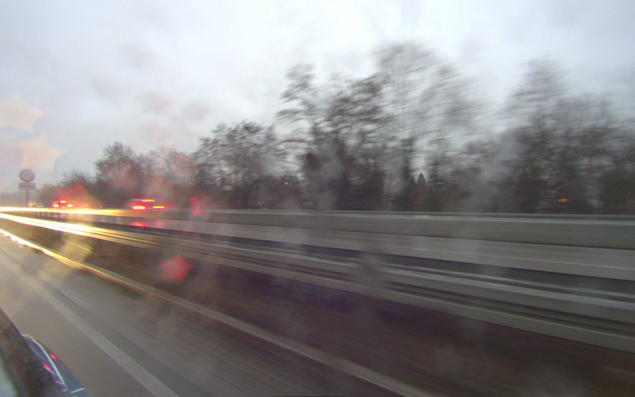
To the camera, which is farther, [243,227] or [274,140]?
[274,140]

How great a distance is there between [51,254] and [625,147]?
2157 centimetres

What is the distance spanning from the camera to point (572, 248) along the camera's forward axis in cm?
244

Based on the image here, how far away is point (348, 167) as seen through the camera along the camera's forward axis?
29.4 m

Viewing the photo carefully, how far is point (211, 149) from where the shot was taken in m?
34.8

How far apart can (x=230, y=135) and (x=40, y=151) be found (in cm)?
1892

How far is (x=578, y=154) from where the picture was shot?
15.2 metres

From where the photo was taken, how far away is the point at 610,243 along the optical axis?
92.1 inches

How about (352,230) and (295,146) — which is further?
(295,146)

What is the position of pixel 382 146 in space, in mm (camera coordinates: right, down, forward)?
(5243, -3711, 24702)

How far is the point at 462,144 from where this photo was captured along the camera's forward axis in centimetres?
1843

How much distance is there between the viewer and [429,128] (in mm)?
19268

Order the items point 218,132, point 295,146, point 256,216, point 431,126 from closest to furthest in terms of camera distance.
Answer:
1. point 431,126
2. point 295,146
3. point 256,216
4. point 218,132

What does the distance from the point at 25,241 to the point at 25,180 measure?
29.8 ft

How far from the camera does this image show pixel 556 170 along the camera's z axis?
16054 mm

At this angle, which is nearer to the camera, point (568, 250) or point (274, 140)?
point (568, 250)

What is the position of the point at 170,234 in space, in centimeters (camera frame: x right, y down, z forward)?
(-311, 79, 722)

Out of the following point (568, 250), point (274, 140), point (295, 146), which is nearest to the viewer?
point (568, 250)

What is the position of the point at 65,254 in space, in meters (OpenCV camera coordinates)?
(-6.93, 1.55, 9.25)

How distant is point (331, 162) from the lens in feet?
91.4

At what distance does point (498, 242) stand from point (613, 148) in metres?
16.3

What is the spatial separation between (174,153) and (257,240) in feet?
109

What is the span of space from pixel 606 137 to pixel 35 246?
22.9 m
